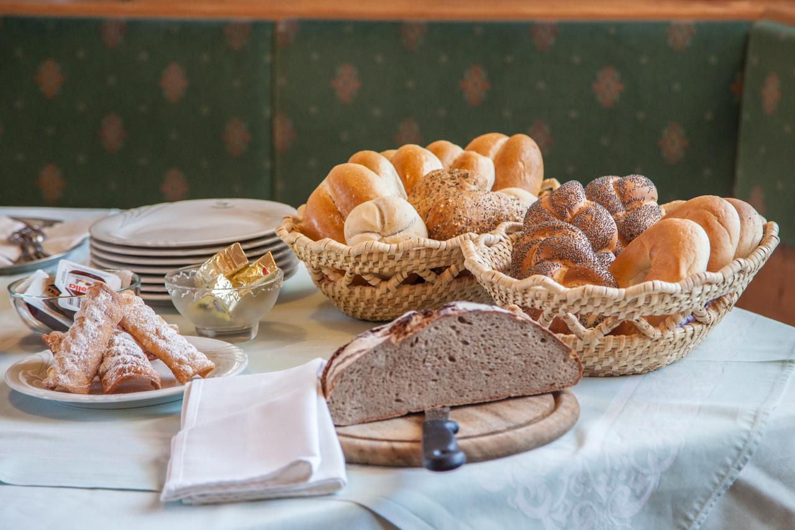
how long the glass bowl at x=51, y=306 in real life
12.7 centimetres
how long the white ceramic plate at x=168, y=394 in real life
21.7 centimetres
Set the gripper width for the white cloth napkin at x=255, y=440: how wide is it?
12.8 centimetres
